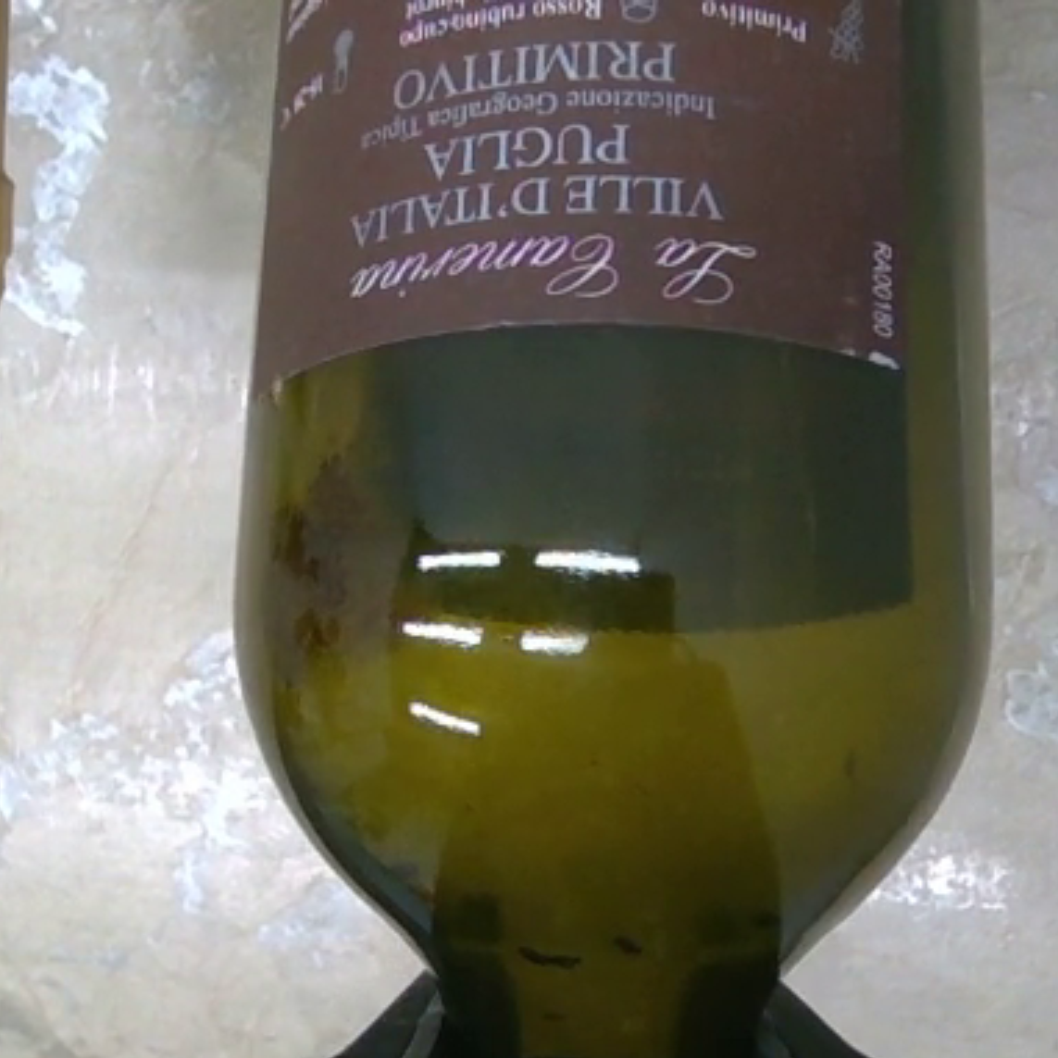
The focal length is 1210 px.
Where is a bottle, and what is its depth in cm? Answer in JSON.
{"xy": [617, 576], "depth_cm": 9.1}
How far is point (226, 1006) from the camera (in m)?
0.32
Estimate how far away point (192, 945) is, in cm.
31.6
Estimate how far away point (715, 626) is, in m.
0.09
